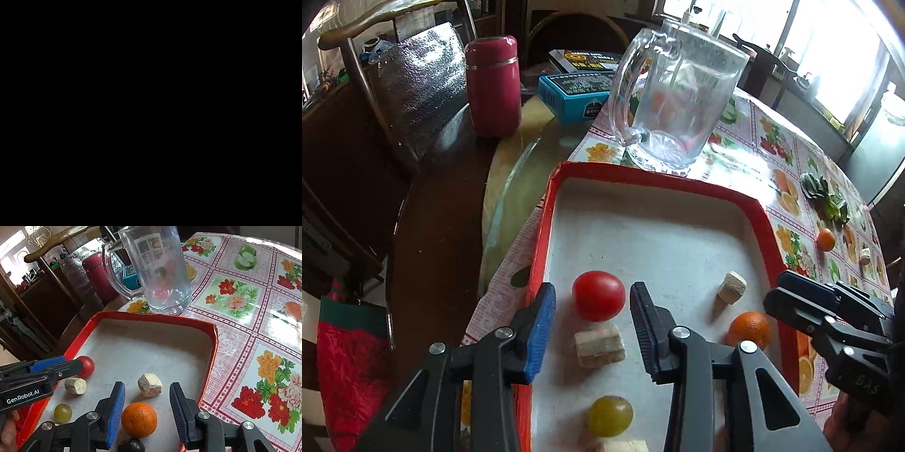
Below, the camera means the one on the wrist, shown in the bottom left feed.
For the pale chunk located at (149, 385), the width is 2 cm.
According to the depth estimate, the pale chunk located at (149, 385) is 16 cm from the camera.
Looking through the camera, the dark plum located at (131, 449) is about 12 cm away.
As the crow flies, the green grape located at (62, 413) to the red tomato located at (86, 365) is 8 cm.
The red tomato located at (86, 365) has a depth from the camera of 21 cm.
